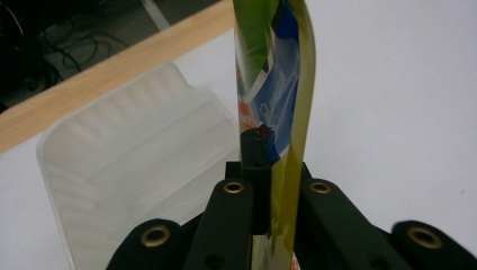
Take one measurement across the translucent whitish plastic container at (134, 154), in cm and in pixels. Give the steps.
Real size ≈ 18.4 cm
Opposite edges: (54, 210), (227, 111)
Size in pixels = √((227 − 54)² + (210 − 111)²) = 199 px
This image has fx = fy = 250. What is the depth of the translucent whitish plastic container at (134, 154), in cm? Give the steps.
Distance = focal length × real size ÷ size in pixels = 250 × 18.4 ÷ 199 = 23.1 cm
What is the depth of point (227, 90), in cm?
30.1
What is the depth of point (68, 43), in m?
1.412
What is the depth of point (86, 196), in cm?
19.2
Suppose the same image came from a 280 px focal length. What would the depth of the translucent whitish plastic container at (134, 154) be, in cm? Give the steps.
Distance = focal length × real size ÷ size in pixels = 280 × 18.4 ÷ 199 = 25.9 cm
